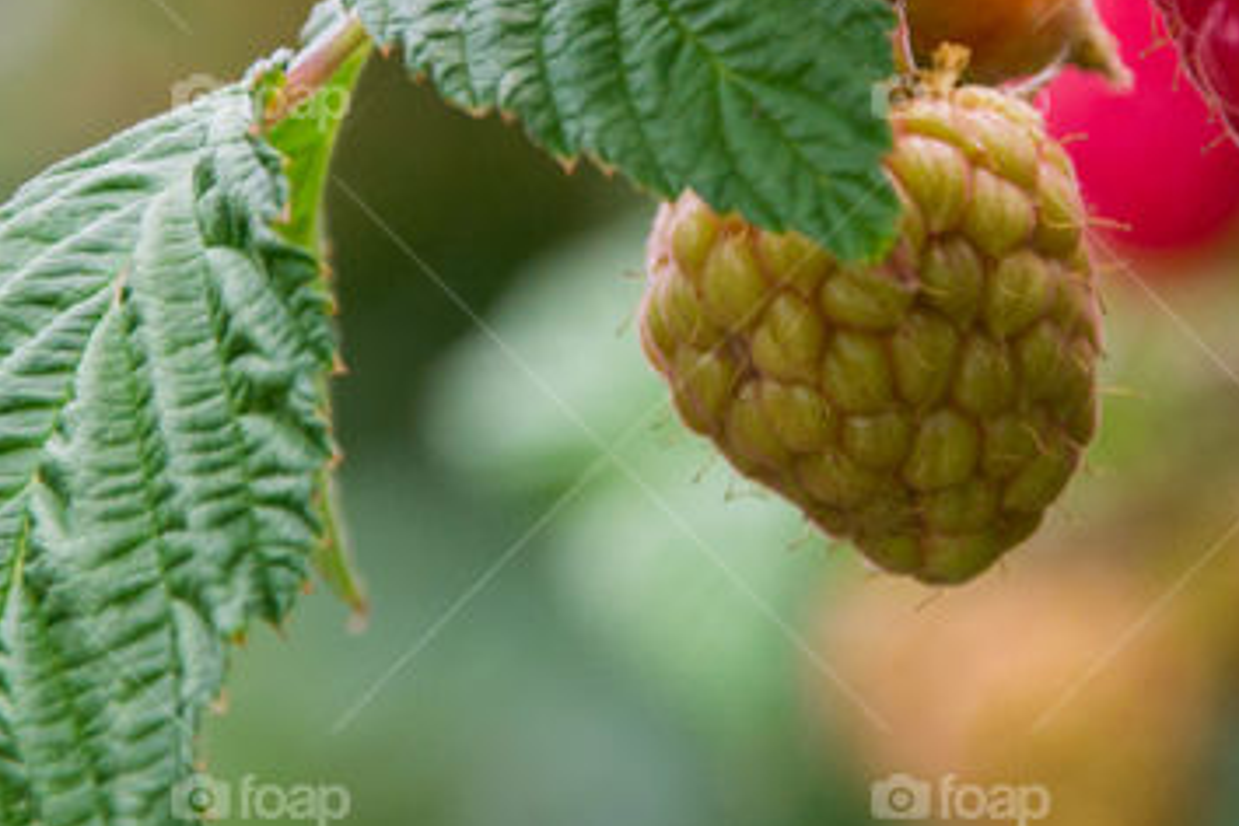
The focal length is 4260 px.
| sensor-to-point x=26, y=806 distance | 14 cm |
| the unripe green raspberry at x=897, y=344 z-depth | 15 cm |
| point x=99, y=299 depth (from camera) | 14 cm |
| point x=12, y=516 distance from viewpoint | 14 cm |
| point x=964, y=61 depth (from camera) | 15 cm |
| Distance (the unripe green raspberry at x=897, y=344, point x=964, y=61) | 1 cm |
